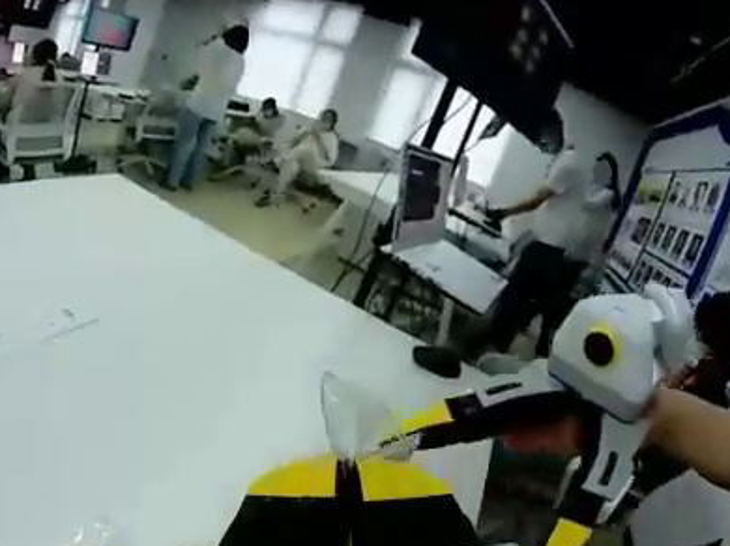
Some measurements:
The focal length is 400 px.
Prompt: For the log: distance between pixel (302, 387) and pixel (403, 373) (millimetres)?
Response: I'd say 203 mm.

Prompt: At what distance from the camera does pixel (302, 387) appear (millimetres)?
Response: Around 535 mm.

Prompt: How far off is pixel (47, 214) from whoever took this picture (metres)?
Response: That's 0.647 m.

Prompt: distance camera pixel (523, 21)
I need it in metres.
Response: The camera is 0.751 m from pixel (523, 21).

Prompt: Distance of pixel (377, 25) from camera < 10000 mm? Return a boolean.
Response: true

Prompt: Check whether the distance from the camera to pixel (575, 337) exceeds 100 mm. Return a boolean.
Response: true

